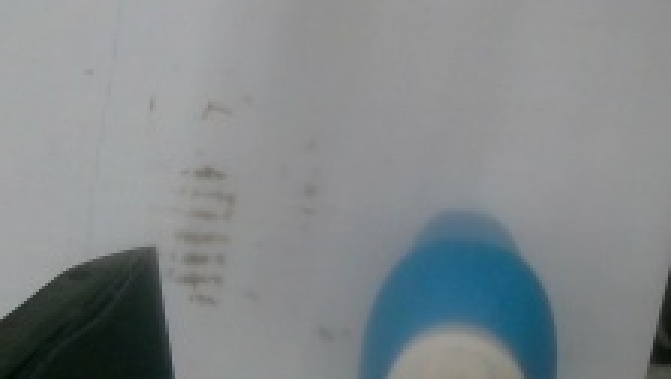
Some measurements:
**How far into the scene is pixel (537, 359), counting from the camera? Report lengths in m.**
0.158 m

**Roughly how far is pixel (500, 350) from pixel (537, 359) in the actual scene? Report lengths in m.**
0.021 m

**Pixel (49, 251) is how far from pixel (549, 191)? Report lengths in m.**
0.268 m

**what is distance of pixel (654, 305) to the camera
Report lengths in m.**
0.309 m

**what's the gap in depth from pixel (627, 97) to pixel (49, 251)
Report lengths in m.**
0.060 m

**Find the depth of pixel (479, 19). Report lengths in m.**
0.323 m

